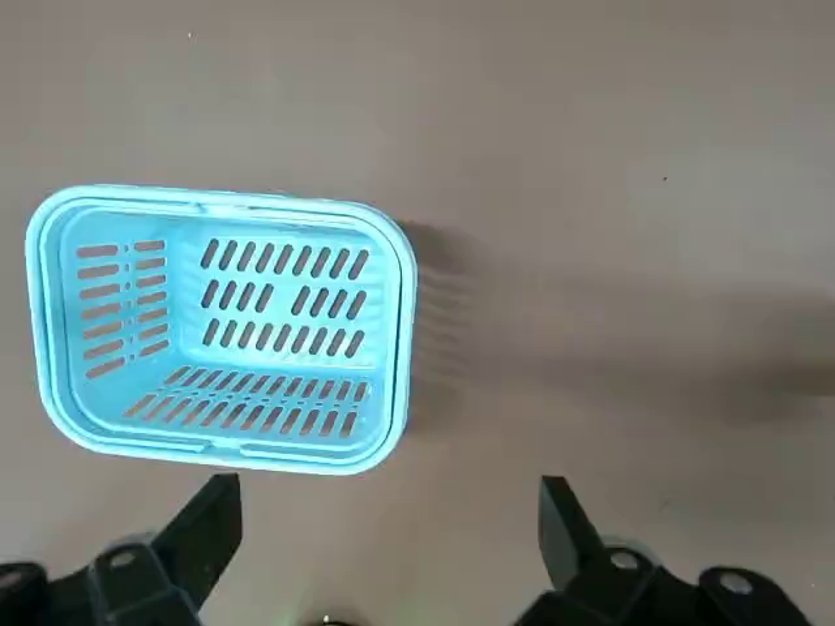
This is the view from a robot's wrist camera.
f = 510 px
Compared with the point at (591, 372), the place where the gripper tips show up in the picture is lower.
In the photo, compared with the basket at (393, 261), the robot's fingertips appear lower.
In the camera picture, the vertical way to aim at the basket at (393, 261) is up.
